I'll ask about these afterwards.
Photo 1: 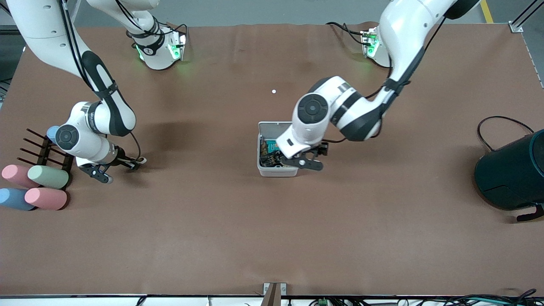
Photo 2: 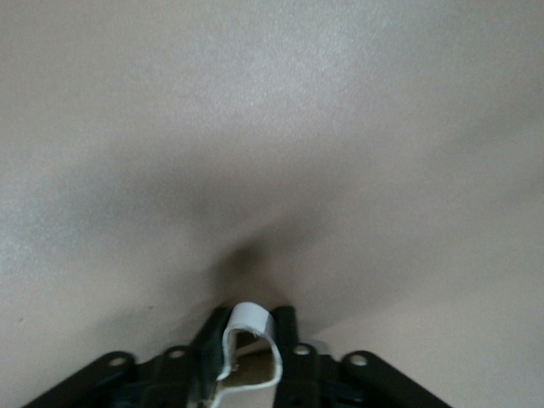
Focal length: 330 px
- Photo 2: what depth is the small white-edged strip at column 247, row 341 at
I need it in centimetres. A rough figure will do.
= 15
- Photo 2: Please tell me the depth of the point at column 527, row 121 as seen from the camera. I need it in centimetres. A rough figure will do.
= 14
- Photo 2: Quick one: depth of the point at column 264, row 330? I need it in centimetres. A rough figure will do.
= 14
